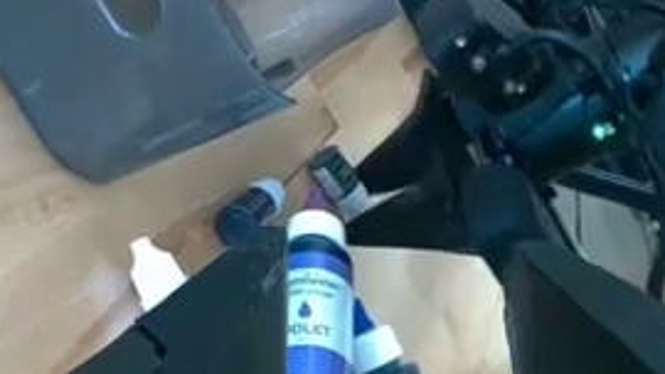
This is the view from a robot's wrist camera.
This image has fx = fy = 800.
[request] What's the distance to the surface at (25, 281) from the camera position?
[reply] Approx. 223 mm.
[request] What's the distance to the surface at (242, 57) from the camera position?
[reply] Approx. 214 mm.
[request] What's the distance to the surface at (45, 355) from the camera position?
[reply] Approx. 219 mm.
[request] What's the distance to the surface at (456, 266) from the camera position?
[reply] Approx. 522 mm.
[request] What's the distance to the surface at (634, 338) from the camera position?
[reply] Approx. 76 mm.
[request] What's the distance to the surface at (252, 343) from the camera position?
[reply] Approx. 76 mm.
